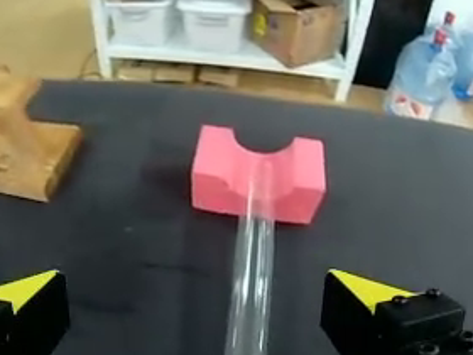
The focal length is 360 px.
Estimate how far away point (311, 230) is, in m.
0.227
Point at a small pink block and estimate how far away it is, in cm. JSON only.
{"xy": [223, 166], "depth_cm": 21.8}
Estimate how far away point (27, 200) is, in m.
0.234
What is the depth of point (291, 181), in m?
0.209
